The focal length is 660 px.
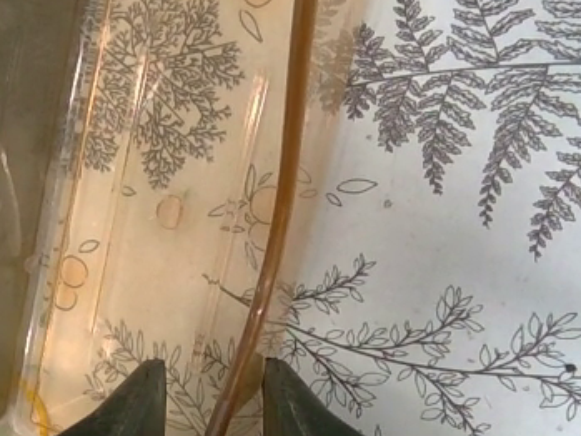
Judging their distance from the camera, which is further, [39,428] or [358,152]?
[39,428]

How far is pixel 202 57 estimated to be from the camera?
0.561 feet

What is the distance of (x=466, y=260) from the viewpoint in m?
0.154

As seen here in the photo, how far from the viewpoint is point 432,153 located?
0.512 ft

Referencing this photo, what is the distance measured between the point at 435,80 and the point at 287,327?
2.65 inches

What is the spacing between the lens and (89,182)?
0.586 feet

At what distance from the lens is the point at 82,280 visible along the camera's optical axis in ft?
0.584

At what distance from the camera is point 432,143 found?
15.6 cm

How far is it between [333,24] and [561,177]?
62 mm

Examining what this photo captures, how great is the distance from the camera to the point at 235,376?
0.548 feet

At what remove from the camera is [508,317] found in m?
0.151

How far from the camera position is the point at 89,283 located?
0.178 m

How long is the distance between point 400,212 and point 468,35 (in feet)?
0.136

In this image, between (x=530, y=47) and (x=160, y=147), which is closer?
(x=530, y=47)

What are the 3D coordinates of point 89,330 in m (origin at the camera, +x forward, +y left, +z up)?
(0.178, 0.057, -0.032)

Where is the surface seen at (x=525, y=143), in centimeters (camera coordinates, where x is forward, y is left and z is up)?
(15.1, -5.1, 1.6)

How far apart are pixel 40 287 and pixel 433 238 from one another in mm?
108

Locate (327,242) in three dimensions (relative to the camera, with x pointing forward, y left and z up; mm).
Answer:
(162, -9, -6)

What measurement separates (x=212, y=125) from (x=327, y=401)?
0.249ft

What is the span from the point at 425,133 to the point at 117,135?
3.15 inches
